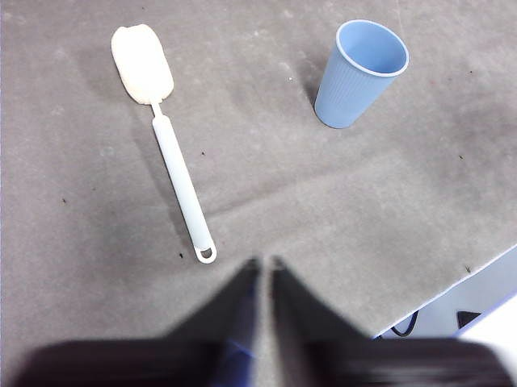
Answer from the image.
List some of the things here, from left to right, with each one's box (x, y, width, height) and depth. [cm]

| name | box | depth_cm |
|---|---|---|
| white sponge brush | [111, 24, 63, 81] | 39.2 |
| blue plastic cup | [314, 20, 95, 108] | 43.1 |

